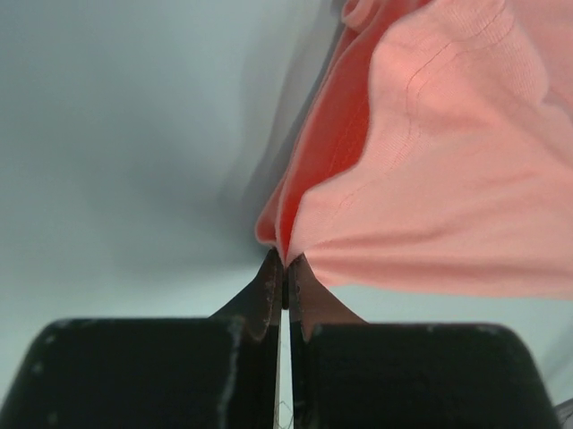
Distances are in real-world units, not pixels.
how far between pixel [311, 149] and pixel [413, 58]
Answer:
0.053 metres
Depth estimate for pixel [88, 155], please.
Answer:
0.099 metres
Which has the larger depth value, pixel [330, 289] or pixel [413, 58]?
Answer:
pixel [330, 289]
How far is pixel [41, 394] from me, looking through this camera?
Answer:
0.030 metres
